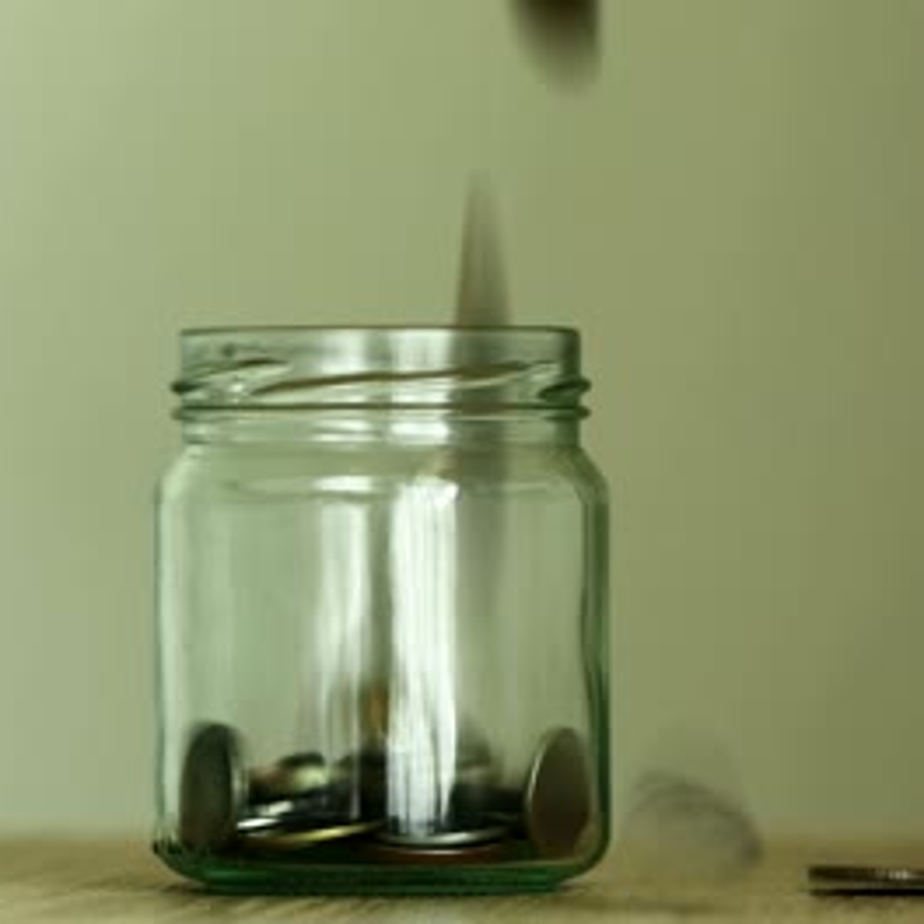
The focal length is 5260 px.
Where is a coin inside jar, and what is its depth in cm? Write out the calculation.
Position in the image: (435, 852)
Endpoints: (355, 852), (512, 855)
Size in pixels = √((512 − 355)² + (855 − 852)²) = 157 px
True size ≈ 2.5 cm
Distance = focal length × true size ÷ size in pixels = 5260 × 2.5 ÷ 157 = 83.8 cm
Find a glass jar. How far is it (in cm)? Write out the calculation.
Position in the image: (379, 614)
Endpoints: (379, 334), (379, 887)
Size in pixels = 887 − 334 = 553 px
True size ≈ 9.1 cm
Distance = focal length × true size ÷ size in pixels = 5260 × 9.1 ÷ 553 = 86.6 cm
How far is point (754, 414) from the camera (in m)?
1.089
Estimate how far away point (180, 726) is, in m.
0.881
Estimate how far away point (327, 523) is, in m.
0.874
